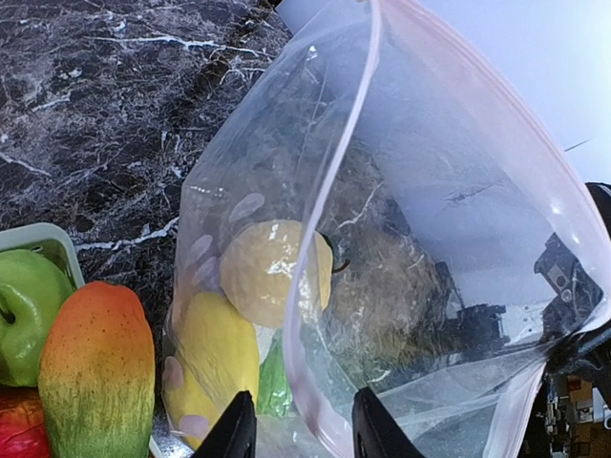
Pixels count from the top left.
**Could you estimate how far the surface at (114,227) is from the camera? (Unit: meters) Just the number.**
0.260

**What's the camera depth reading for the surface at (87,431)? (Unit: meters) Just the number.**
0.097

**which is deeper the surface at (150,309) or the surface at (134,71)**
surface at (134,71)

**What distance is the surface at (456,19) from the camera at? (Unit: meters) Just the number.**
0.464

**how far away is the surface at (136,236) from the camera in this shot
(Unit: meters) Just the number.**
0.272

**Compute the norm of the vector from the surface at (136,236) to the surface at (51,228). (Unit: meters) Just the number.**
0.117

